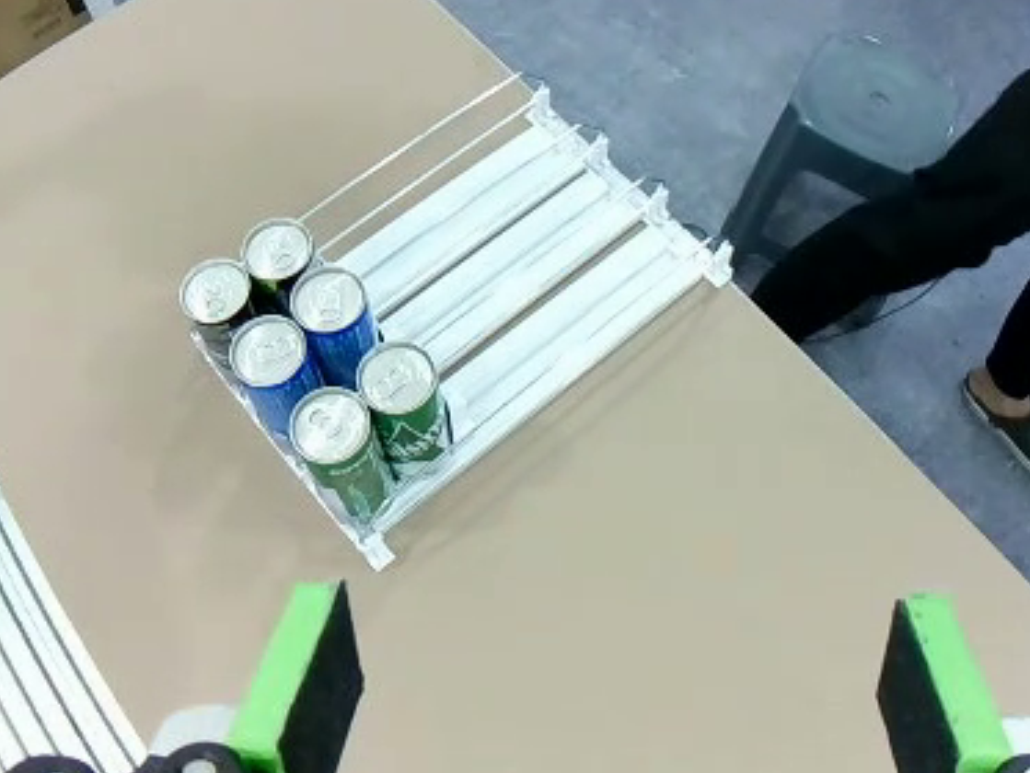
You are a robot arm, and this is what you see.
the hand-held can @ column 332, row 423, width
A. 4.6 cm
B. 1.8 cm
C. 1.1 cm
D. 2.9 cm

A.

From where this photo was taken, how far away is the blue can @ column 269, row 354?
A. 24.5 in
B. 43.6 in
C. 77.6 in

A.

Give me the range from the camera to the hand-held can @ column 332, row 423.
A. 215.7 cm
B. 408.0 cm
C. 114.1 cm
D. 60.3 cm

D.

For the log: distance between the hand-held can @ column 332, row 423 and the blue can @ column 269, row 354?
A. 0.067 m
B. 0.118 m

A.

